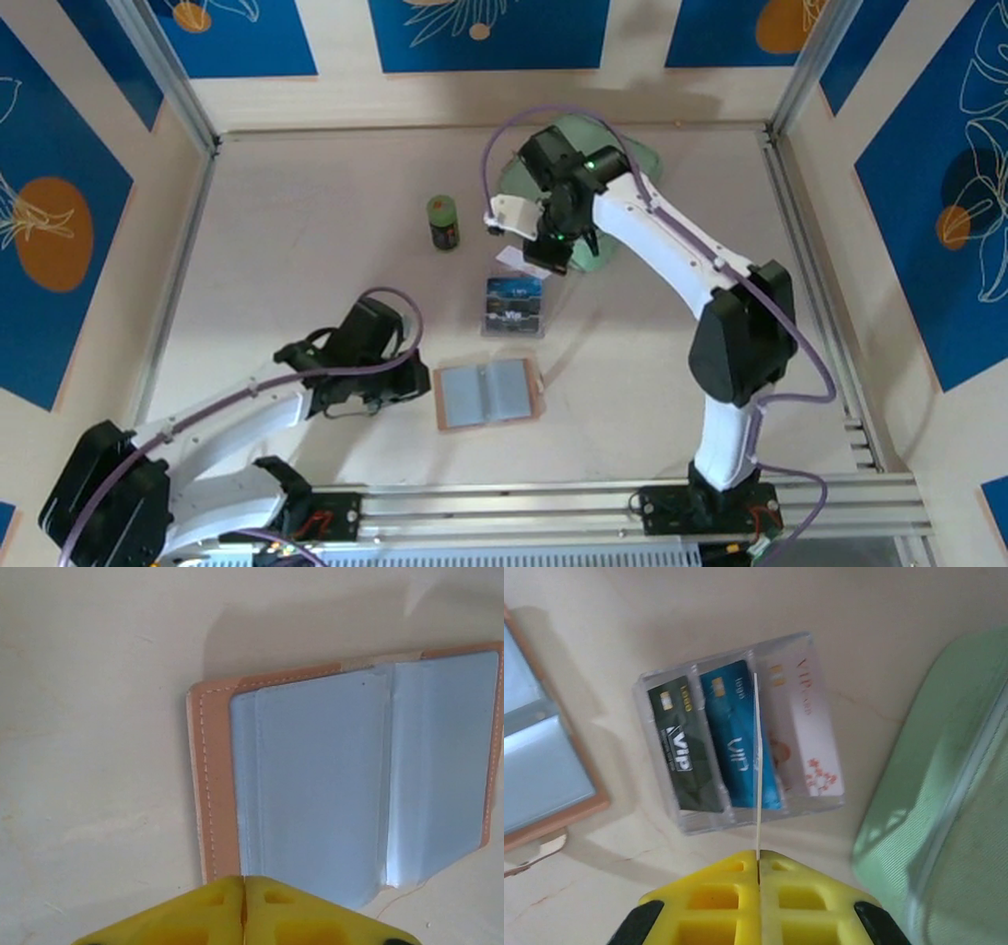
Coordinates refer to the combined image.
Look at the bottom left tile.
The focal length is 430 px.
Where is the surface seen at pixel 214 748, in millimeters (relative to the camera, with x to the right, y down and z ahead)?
(-11, -2, 127)

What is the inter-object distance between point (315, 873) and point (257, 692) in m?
0.071

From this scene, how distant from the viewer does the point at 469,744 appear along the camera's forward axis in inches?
7.54

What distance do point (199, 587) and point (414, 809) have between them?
122mm

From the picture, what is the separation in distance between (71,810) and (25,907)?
29mm

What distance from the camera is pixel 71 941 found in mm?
126

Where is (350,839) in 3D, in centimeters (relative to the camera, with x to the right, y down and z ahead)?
(3.6, 3.1, 16.2)

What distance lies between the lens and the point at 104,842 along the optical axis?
123mm

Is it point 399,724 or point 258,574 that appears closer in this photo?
point 258,574

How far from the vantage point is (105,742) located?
0.382ft

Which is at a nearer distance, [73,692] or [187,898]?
[187,898]

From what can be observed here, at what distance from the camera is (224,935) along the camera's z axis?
0.068m

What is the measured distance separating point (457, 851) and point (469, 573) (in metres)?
0.124

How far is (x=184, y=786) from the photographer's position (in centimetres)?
13.2

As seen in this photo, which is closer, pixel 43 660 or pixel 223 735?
pixel 43 660

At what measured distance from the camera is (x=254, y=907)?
7.7cm

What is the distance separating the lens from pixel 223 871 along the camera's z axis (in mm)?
139
